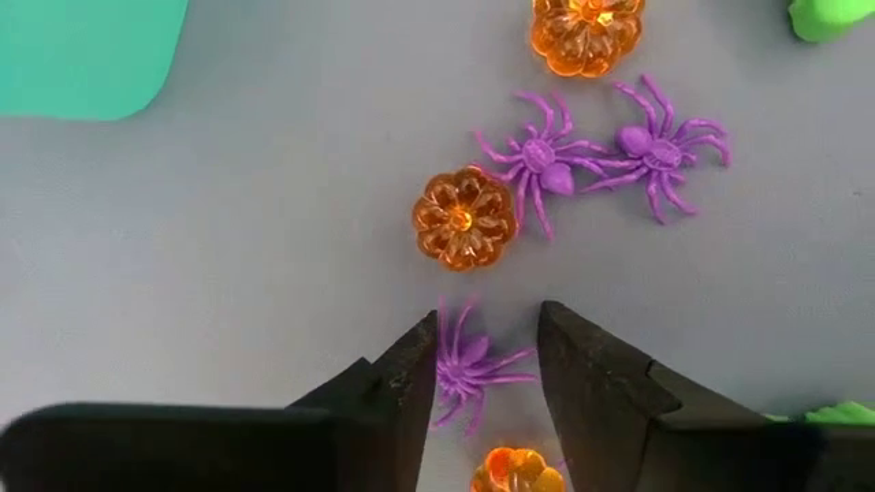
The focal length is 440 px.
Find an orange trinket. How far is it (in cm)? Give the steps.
Pixel: (584, 29)
Endpoints: (531, 38), (639, 38)
Span in pixels = 639 - 531 = 108 px
True span ≈ 2.0 cm
Distance = focal length · true span / span in pixels = 440 · 2.0 / 108 = 8.1 cm
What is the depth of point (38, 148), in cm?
10.6
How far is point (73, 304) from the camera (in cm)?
11.1
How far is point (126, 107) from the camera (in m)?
0.100
